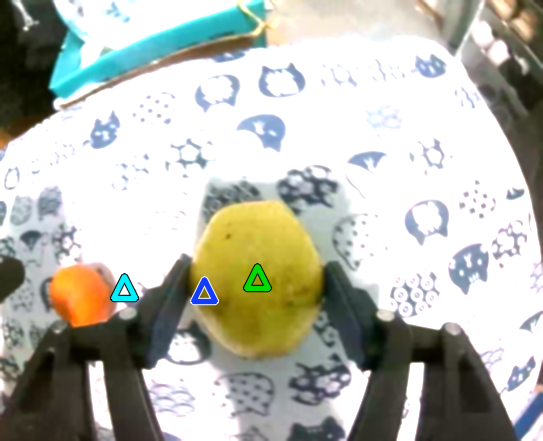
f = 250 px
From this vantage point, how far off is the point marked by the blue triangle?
3.7 in

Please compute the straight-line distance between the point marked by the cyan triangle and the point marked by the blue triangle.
3.9 in

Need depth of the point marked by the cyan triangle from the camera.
6.0 in

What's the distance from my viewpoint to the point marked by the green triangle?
3.2 in

